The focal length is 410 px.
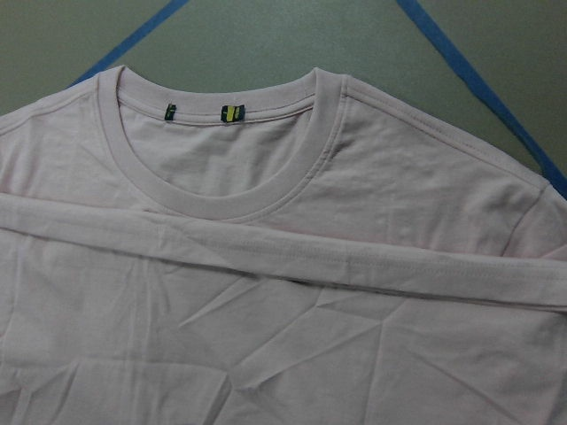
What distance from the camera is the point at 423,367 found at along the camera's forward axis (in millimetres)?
236

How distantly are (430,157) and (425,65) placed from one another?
59 millimetres

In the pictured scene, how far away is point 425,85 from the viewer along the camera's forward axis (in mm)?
258

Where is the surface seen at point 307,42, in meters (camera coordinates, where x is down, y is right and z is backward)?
(-0.117, 0.016, -0.282)

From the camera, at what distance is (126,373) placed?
28.3 centimetres

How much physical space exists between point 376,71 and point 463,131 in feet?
0.221

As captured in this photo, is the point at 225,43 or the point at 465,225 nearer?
the point at 465,225

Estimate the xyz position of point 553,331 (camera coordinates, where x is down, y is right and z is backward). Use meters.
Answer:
(0.066, 0.146, -0.222)

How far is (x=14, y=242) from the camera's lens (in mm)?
323

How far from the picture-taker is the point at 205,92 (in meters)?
0.298

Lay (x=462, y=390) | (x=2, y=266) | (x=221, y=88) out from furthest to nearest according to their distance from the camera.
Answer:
(x=2, y=266), (x=221, y=88), (x=462, y=390)

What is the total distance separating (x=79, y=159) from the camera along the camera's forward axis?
1.044ft

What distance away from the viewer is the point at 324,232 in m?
0.262

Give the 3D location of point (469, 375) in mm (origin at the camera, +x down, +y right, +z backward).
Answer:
(93, 104, -230)

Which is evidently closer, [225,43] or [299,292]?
[299,292]

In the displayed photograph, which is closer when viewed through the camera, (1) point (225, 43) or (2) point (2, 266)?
(1) point (225, 43)

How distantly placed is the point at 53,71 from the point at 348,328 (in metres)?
0.309

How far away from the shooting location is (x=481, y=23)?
0.253 meters

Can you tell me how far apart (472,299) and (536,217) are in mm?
59

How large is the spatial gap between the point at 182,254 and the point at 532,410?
0.750 feet

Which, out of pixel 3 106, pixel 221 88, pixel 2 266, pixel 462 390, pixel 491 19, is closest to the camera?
pixel 462 390

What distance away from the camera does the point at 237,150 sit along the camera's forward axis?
11.21 inches

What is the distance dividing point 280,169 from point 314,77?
2.63 inches
